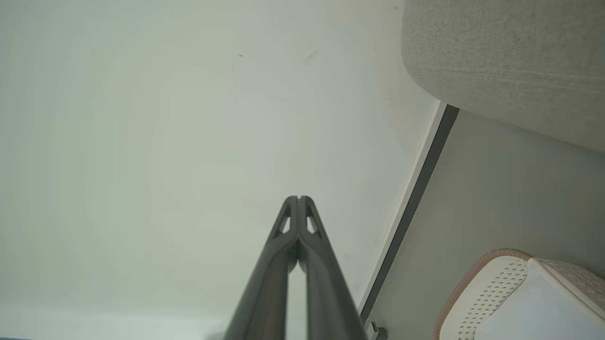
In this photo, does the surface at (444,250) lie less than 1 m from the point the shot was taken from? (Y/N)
Y
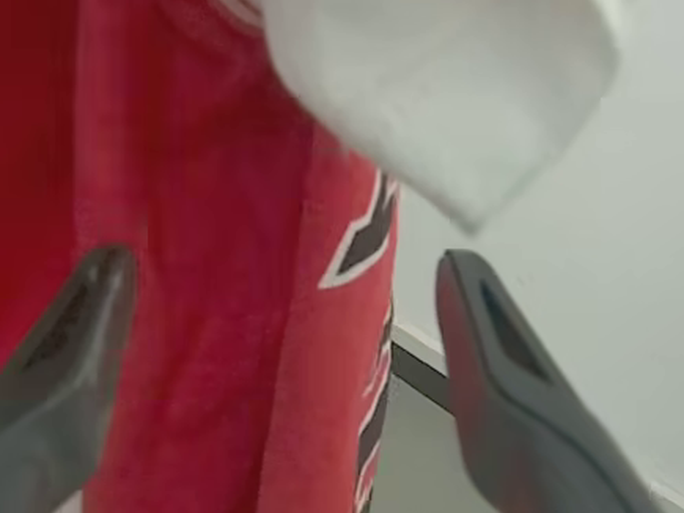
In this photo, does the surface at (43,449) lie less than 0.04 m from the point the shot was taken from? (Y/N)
N
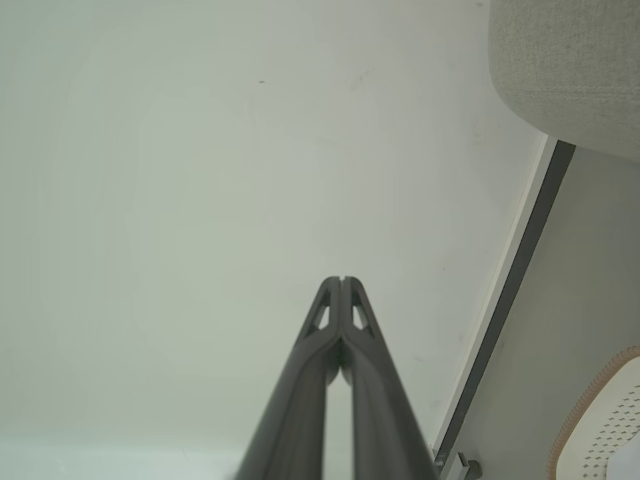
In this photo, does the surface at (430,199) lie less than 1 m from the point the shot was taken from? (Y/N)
Y
